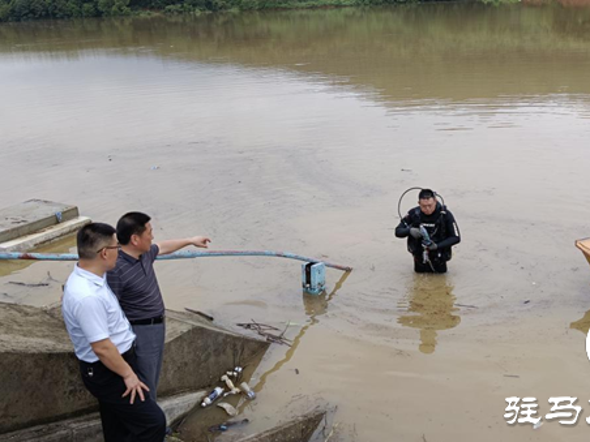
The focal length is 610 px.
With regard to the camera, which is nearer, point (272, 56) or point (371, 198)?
point (371, 198)

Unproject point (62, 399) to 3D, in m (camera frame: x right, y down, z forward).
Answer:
(-1.54, 1.19, 4.21)

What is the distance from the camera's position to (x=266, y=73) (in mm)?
22320

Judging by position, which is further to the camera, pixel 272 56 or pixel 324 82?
pixel 272 56

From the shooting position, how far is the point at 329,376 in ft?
18.7

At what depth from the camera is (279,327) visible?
656 cm

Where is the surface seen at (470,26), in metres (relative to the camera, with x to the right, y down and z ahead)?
(8.77, -9.73, 30.15)

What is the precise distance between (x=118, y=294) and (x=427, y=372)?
2992mm

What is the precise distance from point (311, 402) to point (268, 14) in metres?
45.6

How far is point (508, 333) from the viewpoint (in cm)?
610

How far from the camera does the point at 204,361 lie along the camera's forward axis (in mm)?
5252

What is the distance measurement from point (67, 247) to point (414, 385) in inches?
229

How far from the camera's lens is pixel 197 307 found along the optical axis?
7.16 m

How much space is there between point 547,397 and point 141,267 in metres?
3.55

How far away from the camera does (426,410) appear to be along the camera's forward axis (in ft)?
16.8

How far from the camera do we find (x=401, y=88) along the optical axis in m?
18.4

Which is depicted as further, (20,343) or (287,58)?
(287,58)

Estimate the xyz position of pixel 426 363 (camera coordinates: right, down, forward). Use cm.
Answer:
(125, 135, 577)

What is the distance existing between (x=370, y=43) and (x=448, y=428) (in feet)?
80.7

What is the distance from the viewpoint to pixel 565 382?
531 centimetres

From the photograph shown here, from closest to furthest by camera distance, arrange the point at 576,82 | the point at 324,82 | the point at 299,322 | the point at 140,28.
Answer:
the point at 299,322 → the point at 576,82 → the point at 324,82 → the point at 140,28

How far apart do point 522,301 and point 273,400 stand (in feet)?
10.2

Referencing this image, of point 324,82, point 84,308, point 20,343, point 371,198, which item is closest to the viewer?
point 84,308
